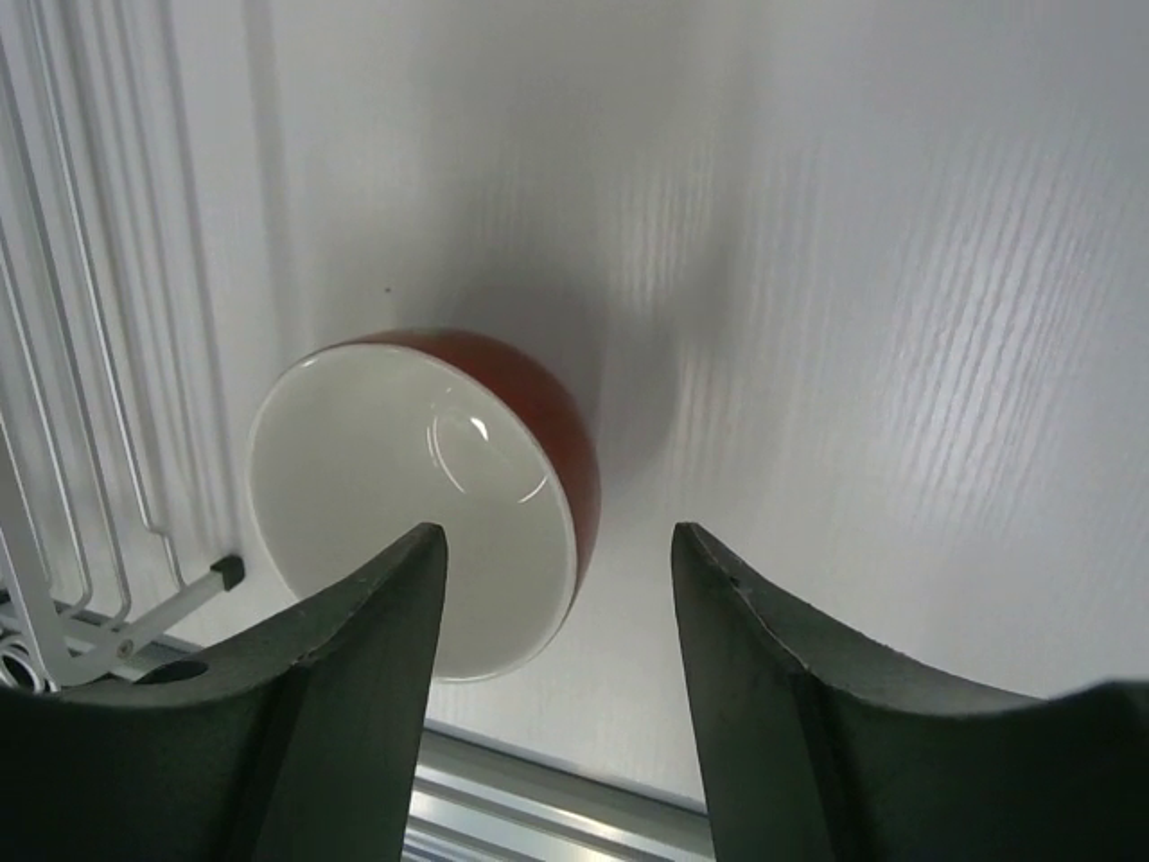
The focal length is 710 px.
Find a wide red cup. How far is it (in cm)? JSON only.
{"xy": [388, 431], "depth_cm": 25.6}
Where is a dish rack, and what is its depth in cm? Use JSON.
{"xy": [114, 457], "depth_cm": 34.9}
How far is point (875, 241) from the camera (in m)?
0.21
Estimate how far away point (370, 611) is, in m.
0.09
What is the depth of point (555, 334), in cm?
25.7
